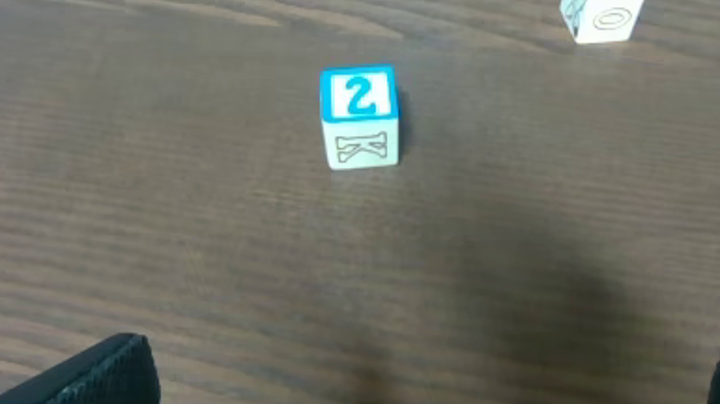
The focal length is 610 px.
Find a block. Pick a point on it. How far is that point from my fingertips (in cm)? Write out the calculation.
Where the fingertips would meet: pixel (423, 369), depth ≈ 9.5 cm
Block: pixel (360, 105), depth ≈ 23.7 cm
Ahead = object depth − fingertip depth = 23.7 − 9.5 = 14.2 cm
Right of the fingertips ≈ -2.6 cm
Down from the fingertips ≈ -5.3 cm
Distance = √(ahead² + right² + down²) = √(14.2² + (-2.6)² + (-5.3)²) = 15.4 cm
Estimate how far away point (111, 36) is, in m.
0.301
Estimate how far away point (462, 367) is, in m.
0.208
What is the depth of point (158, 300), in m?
0.219
